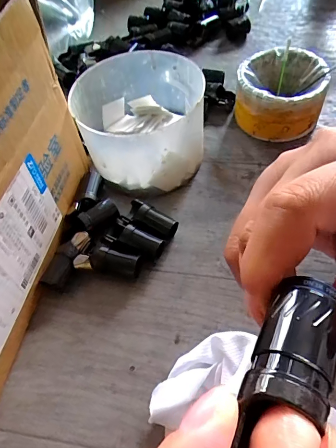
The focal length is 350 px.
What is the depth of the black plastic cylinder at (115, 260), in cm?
28.7
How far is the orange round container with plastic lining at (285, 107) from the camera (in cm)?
35.7
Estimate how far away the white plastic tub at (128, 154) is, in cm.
33.2
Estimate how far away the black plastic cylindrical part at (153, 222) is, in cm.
30.4
